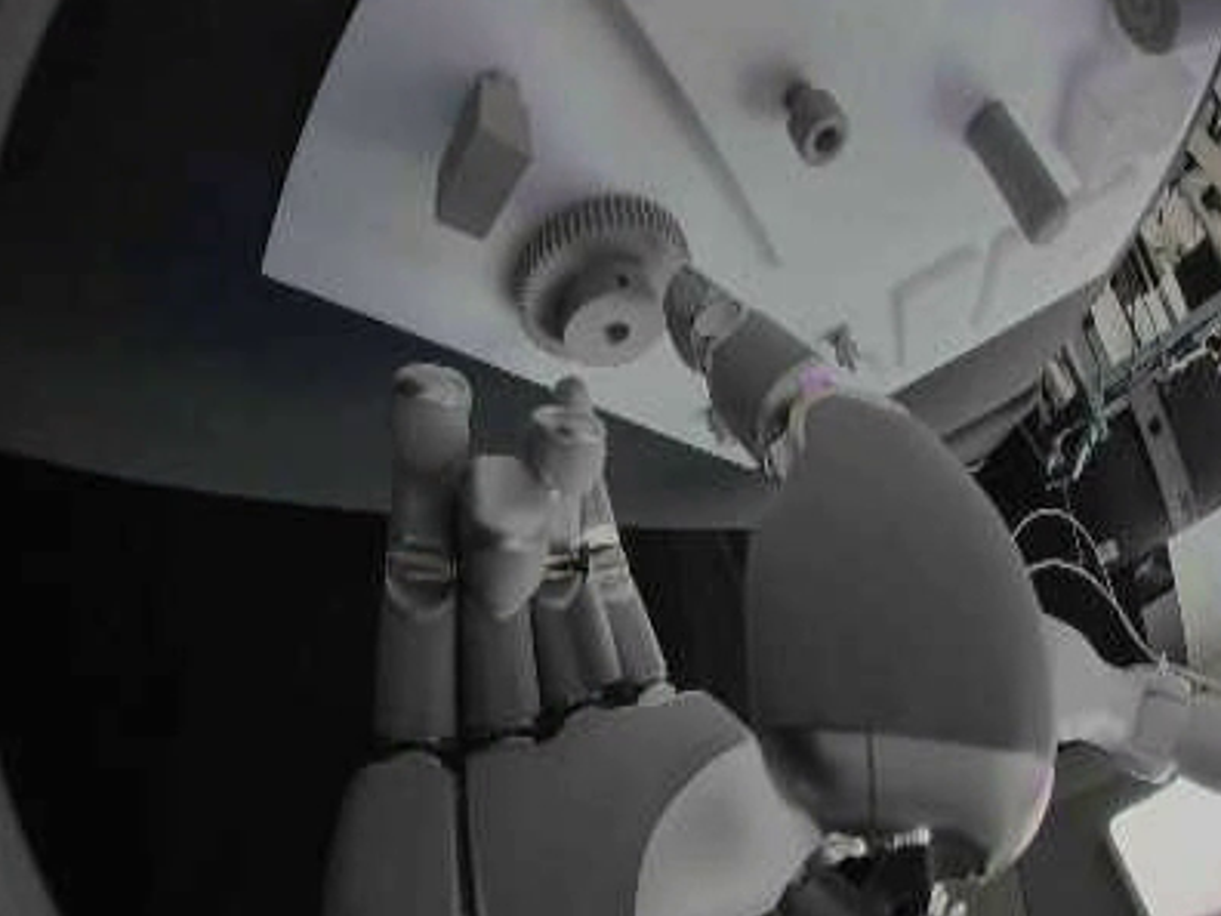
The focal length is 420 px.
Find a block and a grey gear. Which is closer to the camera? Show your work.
Block: at (476, 149), depth ≈ 6.4 cm
Grey gear: at (587, 272), depth ≈ 11.5 cm
Compare the depths: 6.4 < 11.5
Closer to the camera: block
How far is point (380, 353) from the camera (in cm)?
13.0
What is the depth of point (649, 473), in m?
0.352
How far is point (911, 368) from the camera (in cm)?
30.5
